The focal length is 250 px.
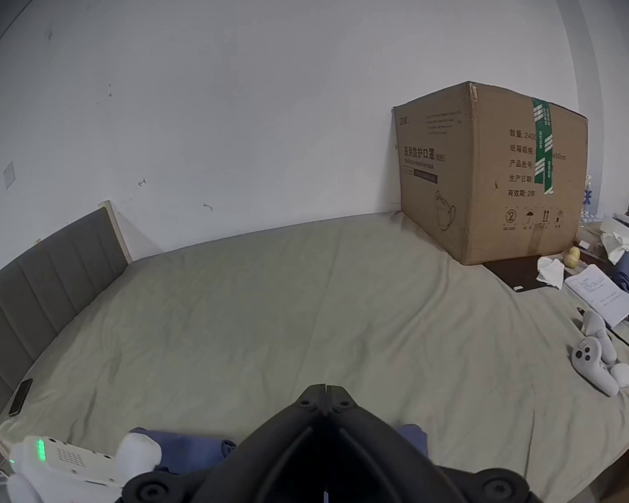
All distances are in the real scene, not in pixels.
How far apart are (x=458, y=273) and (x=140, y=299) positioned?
101.2cm

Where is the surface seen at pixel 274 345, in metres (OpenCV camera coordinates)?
(-0.079, 0.180, 0.457)

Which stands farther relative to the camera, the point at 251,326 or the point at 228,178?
the point at 228,178

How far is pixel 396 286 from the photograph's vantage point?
585 millimetres

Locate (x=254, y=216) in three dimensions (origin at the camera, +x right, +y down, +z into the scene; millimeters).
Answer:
(-290, -171, 1196)

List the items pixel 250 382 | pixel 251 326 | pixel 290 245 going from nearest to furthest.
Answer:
pixel 250 382 → pixel 251 326 → pixel 290 245

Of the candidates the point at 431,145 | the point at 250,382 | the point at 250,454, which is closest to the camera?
the point at 250,454

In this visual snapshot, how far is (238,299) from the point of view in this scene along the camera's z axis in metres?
0.634

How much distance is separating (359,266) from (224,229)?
0.783 meters

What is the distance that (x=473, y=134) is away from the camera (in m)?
0.490

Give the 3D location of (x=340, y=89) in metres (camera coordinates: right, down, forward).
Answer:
(0.106, -0.723, 0.973)

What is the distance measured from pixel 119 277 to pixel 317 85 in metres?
1.300

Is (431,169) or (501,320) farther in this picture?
(431,169)

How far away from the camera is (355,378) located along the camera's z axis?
0.359 metres

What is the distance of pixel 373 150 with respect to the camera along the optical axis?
1.091 meters

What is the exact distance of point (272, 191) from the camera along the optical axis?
3.781ft

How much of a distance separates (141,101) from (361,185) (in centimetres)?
117.8

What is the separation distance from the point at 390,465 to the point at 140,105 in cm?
147.9

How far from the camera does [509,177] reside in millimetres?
521

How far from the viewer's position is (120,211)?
112.7cm

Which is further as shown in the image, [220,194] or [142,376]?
[220,194]

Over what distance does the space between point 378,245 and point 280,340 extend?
0.494 metres

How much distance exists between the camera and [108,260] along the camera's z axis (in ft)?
3.375
